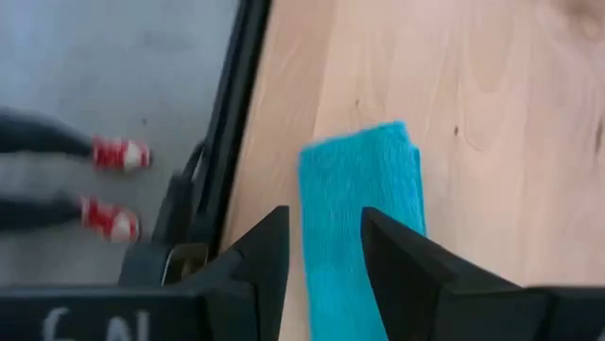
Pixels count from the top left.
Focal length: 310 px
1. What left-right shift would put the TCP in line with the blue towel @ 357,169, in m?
0.019m to the right
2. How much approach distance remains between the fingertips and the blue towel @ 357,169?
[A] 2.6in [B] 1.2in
A
